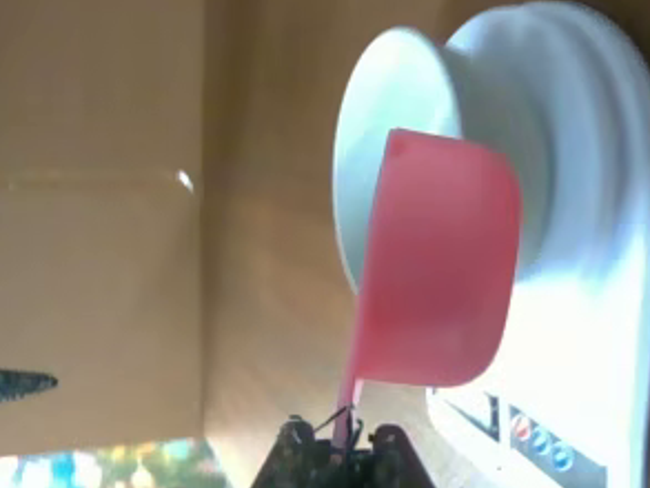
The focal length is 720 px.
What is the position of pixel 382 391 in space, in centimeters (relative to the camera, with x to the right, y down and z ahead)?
(4.1, 10.3, 51.3)

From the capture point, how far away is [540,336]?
30.0 cm

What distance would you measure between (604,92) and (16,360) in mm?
991

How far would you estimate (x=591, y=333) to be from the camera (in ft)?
0.892

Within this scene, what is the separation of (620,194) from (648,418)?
86 mm

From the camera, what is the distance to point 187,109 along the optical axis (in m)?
1.081

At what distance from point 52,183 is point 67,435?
373 mm

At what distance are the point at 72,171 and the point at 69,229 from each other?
83 millimetres

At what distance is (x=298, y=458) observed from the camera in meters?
0.082

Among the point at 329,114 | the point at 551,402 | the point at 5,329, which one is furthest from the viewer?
the point at 5,329

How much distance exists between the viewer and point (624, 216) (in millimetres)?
251

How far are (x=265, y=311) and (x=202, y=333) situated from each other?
37.2 cm

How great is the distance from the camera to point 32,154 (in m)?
1.019

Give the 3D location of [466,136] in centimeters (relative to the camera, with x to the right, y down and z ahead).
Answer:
(4.8, -3.6, 23.8)

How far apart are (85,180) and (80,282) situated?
0.489ft

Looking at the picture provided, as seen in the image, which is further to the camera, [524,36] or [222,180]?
[222,180]

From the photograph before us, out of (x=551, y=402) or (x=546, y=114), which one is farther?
(x=551, y=402)

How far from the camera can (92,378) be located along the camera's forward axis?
1.096m

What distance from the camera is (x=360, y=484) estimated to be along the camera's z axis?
0.077 meters

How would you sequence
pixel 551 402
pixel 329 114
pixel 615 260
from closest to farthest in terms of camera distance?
pixel 615 260, pixel 551 402, pixel 329 114

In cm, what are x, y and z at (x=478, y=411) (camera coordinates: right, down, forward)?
(7.7, 8.3, 36.1)

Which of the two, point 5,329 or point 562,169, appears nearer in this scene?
point 562,169

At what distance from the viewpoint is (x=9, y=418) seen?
3.487ft
